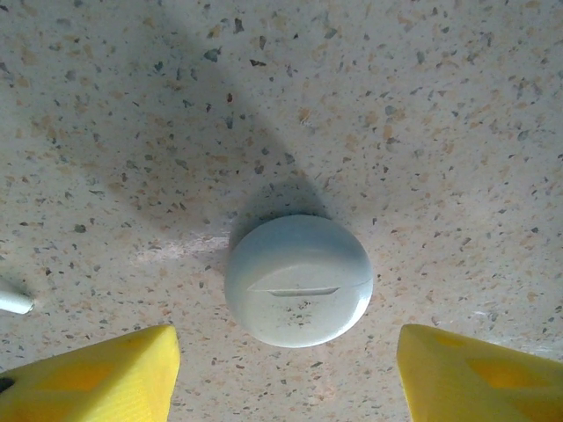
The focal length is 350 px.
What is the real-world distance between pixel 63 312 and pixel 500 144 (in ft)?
0.542

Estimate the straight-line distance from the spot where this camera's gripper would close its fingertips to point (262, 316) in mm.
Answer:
17

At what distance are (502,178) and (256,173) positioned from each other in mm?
83

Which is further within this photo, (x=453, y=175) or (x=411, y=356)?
(x=453, y=175)

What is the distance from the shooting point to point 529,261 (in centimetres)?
13.3

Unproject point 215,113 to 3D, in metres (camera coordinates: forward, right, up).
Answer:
(0.099, -0.019, 0.029)

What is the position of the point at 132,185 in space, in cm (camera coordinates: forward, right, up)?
(10.7, -4.7, 0.9)

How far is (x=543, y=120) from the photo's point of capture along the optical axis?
0.349ft

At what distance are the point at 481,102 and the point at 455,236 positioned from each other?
1.87 inches

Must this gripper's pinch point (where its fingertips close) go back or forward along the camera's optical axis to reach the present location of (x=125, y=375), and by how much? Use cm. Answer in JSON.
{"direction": "back", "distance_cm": 2.8}

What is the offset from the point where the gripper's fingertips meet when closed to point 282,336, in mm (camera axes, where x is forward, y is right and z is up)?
(21, -1, -6)

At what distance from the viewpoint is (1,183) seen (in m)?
0.104

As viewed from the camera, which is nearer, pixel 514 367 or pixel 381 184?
pixel 514 367

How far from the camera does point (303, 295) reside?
10.7 centimetres

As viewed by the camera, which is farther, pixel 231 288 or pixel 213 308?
pixel 213 308

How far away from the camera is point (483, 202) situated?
0.119 meters

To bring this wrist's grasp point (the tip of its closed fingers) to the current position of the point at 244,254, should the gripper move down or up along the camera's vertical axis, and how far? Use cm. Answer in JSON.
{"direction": "up", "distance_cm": 2.3}

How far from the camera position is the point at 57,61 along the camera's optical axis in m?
0.089

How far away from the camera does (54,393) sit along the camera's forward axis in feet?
0.195

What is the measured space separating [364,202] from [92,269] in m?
0.098

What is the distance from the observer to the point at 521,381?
6.7 centimetres

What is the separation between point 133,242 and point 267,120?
0.202 feet

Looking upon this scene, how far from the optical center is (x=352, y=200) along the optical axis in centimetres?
11.5

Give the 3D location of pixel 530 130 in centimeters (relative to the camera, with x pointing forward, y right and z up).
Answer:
(10.8, 7.9, 2.7)

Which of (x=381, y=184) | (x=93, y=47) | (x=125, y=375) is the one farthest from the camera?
(x=381, y=184)

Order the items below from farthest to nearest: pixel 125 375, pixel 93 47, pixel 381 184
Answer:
pixel 381 184 > pixel 93 47 > pixel 125 375

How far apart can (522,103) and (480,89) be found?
15mm
